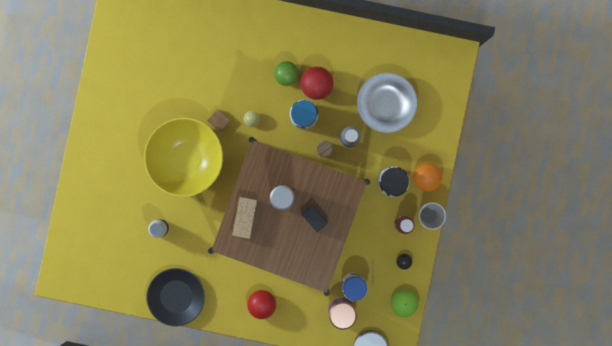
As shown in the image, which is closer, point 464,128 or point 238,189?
point 238,189

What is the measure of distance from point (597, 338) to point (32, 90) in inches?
73.21

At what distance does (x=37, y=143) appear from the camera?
12.831 ft

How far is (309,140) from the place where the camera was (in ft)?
10.492

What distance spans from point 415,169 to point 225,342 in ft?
3.404

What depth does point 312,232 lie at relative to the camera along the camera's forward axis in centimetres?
288.4

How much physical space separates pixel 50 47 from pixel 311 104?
117.1cm

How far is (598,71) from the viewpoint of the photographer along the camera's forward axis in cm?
391.4

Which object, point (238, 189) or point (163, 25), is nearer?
point (238, 189)

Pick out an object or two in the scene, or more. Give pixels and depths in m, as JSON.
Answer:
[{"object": "bowl", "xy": [387, 102], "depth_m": 3.195}, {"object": "ball", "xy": [251, 119], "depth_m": 3.158}]

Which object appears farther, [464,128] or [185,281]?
[464,128]

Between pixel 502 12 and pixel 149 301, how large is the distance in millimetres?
1463

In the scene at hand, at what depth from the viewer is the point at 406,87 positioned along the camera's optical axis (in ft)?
10.422

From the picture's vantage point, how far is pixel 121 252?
3.195 meters

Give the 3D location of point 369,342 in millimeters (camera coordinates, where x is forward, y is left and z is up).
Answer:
(3158, -154, -412)

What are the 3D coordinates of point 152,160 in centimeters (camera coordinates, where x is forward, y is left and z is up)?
(315.9, 37.3, 3.1)

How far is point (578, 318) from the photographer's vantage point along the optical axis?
12.817 ft

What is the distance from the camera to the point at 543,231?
3.909 meters
